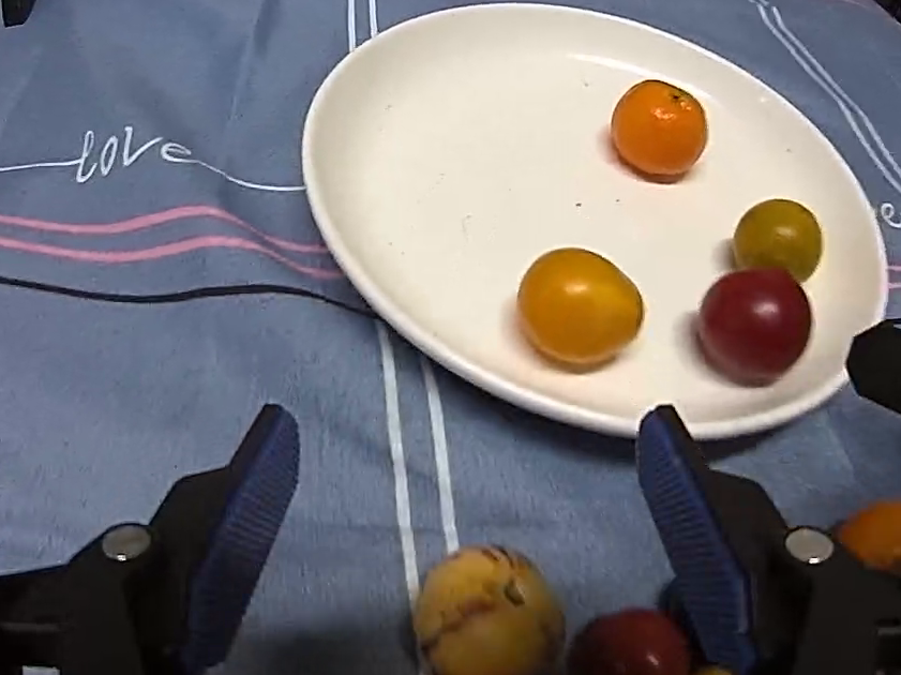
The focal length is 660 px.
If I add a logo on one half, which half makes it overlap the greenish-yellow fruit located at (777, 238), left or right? Right
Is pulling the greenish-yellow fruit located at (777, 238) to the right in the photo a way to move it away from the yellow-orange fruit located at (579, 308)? Yes
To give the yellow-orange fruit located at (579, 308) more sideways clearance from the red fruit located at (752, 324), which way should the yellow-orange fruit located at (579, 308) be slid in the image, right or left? Left
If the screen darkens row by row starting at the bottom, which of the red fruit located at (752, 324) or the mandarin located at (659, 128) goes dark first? The red fruit
